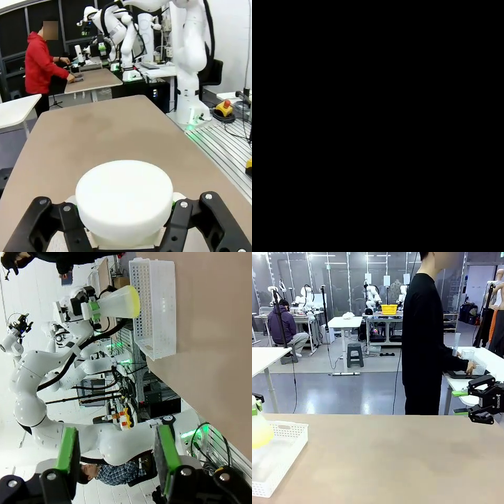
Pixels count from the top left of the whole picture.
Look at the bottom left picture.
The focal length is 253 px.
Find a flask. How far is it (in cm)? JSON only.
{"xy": [116, 305], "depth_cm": 74.1}
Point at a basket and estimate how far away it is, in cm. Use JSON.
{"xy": [158, 308], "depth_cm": 66.7}
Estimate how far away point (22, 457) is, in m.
4.117
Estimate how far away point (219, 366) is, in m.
0.501
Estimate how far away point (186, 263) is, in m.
0.550
